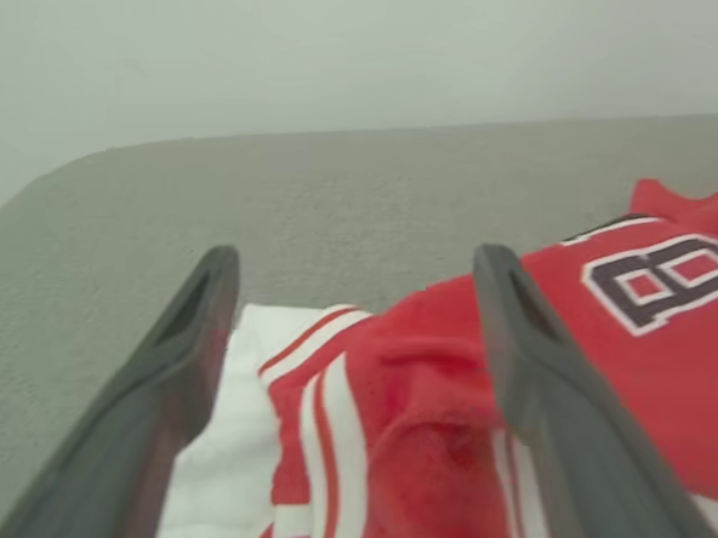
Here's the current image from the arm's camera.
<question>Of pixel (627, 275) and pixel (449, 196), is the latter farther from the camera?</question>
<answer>yes</answer>
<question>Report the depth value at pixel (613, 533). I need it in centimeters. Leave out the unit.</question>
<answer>6.4</answer>
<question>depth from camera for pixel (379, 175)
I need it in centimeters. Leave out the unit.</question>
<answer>38.4</answer>
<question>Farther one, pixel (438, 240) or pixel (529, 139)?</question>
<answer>pixel (529, 139)</answer>
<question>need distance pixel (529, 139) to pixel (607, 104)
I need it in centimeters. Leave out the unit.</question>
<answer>25.0</answer>
